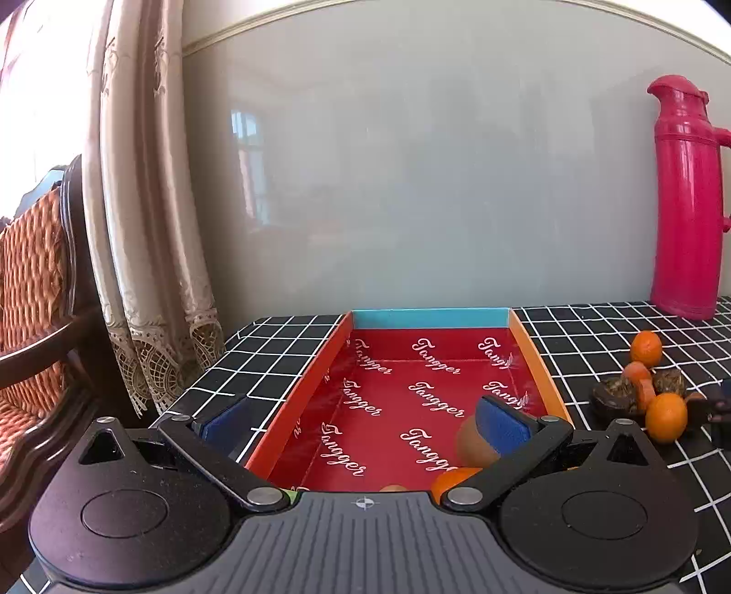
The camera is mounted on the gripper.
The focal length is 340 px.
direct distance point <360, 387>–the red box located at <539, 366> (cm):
17.2
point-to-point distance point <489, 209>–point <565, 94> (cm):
25.0
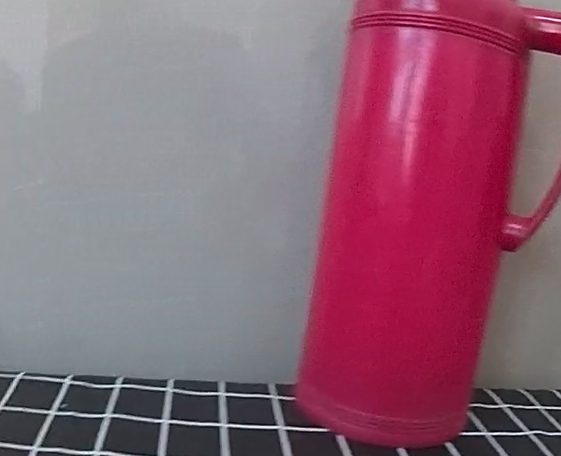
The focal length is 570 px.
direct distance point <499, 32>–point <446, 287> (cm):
17.5
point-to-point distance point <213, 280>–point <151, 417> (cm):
13.0
